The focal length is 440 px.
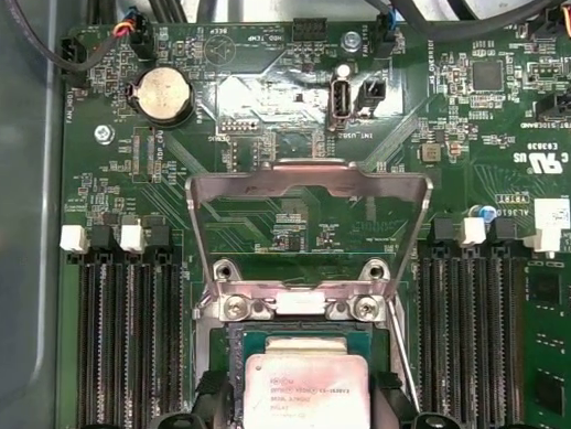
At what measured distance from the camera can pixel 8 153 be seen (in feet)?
0.44

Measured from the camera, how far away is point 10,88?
13.6 cm

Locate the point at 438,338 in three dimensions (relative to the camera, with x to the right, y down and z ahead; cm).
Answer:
(5.5, 4.5, 15.8)

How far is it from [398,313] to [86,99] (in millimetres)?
142

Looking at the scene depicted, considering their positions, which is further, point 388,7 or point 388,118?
point 388,118

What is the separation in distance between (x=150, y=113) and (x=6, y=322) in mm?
85

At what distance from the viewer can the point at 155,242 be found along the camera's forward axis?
0.15 metres

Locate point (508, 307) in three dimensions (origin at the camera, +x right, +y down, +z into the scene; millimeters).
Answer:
(80, 33, 157)

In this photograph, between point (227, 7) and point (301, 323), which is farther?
point (227, 7)

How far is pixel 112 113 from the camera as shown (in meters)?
0.17

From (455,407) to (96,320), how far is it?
0.438ft

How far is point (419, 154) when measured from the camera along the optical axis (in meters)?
0.17

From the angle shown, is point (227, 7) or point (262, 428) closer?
point (262, 428)

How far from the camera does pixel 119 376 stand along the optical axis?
15.6cm

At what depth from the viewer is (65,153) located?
0.16m

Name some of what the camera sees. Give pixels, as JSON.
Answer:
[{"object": "cpu cover", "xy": [308, 177]}]

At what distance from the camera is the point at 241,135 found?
0.17 m

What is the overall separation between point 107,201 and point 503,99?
15.5cm
